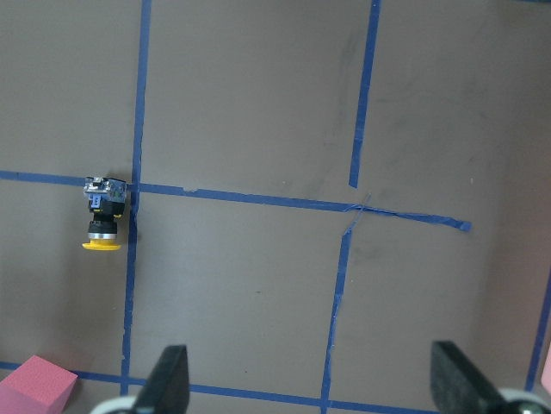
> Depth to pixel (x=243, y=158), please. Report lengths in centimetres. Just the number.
44.3
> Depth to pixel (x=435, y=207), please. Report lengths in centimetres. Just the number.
44.2
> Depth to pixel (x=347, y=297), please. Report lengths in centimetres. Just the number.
46.0
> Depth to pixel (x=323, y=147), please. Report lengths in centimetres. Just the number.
43.8
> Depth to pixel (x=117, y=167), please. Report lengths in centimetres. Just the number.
45.1
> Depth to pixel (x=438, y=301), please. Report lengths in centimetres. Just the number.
45.6
